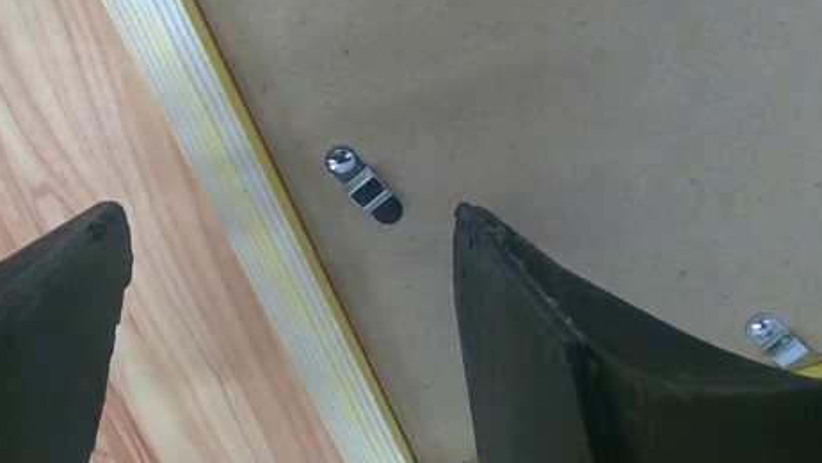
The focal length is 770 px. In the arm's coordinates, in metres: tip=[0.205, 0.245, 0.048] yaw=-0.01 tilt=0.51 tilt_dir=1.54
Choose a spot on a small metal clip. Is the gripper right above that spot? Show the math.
Small metal clip: at (362, 186)
Spot straight below the gripper: (285, 173)
Offset right in the image ≈ 0.017 m
Offset up in the image ≈ -0.004 m
Image right, in the arm's axes = (cos(yaw), sin(yaw)) = (cos(-0.01), sin(-0.01)) = (1.000, -0.010)
Image up, in the arm's axes = (-sin(yaw), cos(yaw)) = (0.010, 1.000)
Move = offset right × image right + offset up × image up = 0.017 × (1.000, -0.010) + (-0.004) × (0.010, 1.000) = (0.017, -0.004) m
Goal = tip + move = (0.205, 0.245) + (0.017, -0.004) = (0.222, 0.241) m
Length of the move = √(0.017² + (-0.004)²) = 0.017 m
Lined up (within 0.02 m)? 0.017 < 0.02, so yes
